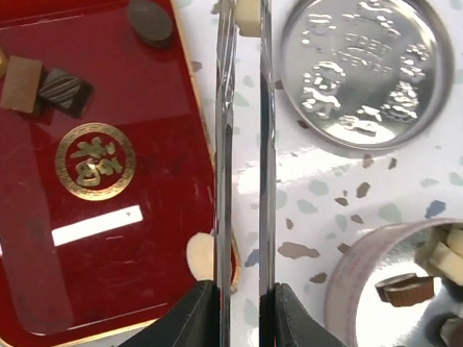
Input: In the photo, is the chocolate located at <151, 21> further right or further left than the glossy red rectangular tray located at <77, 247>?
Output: Right.
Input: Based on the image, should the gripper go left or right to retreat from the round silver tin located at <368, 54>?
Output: Left.
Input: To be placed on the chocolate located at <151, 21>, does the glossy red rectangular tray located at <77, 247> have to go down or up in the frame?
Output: Up.
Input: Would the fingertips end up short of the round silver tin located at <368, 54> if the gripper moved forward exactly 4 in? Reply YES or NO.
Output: YES.
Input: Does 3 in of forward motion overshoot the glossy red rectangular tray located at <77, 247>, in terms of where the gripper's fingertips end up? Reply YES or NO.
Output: NO.
